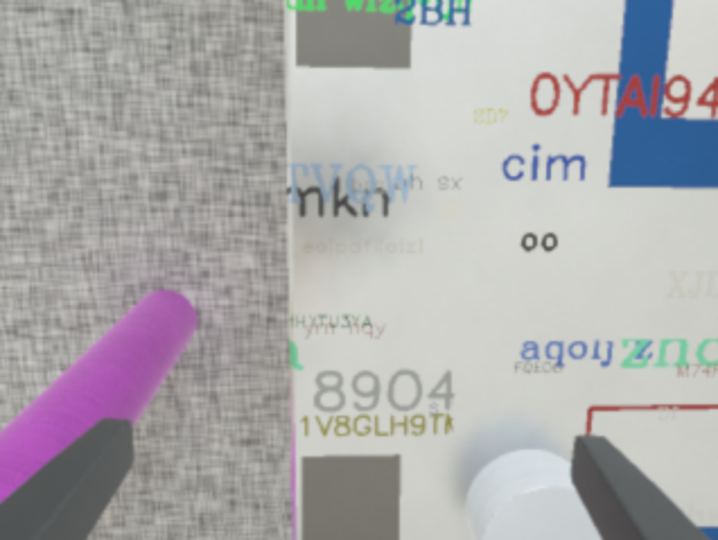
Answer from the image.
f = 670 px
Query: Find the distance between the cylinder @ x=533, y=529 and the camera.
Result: 26.2 centimetres.
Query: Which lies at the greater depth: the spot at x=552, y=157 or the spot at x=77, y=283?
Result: The spot at x=77, y=283 is deeper.
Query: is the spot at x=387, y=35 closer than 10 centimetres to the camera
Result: No.
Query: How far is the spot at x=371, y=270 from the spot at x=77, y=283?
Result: Looks like 80.7 centimetres.
